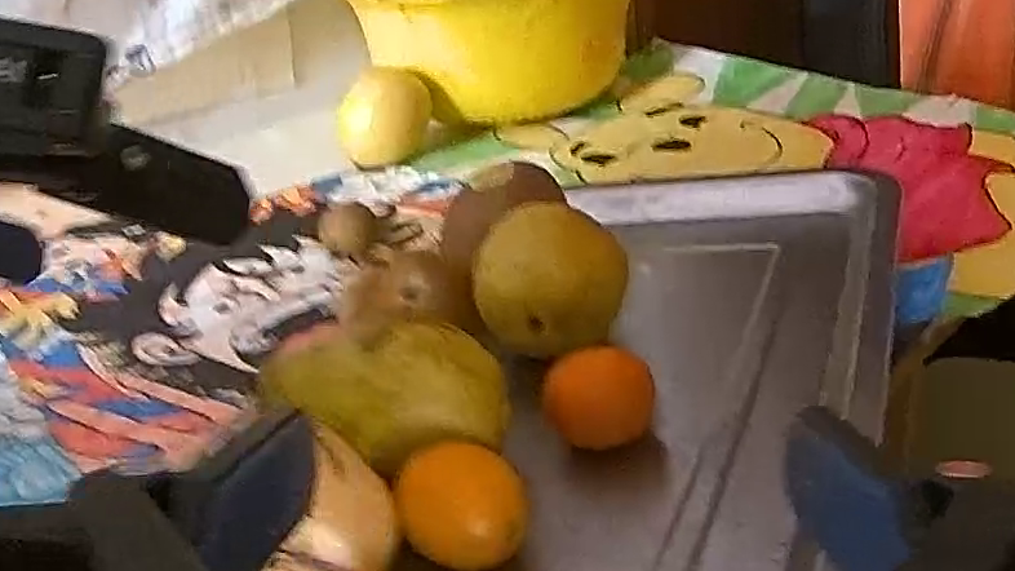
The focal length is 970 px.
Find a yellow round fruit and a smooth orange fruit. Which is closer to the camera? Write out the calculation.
Yellow round fruit: pixel (385, 113), depth: about 56.1 cm
Smooth orange fruit: pixel (457, 492), depth: about 23.3 cm
Compare the depths: 23.3 < 56.1
Answer: smooth orange fruit
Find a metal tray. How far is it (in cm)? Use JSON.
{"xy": [665, 562], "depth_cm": 23.2}
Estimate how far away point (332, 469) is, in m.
0.220
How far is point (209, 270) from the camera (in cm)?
45.1
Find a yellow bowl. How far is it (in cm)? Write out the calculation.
Pixel: (500, 54)
Endpoints: (373, 63), (627, 20)
Span in pixels = sqrt((627 - 373)^2 + (63 - 20)^2) = 258 px
Real span: about 16.4 cm
Depth = focal length * real span / span in pixels = 970 * 16.4 / 258 = 61.7 cm
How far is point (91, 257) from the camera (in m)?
0.479
